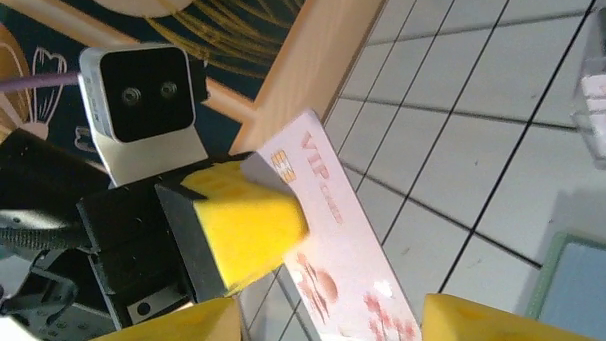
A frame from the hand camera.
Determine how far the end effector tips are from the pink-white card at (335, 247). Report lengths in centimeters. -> 4.4 centimeters.
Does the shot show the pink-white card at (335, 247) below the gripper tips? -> No.
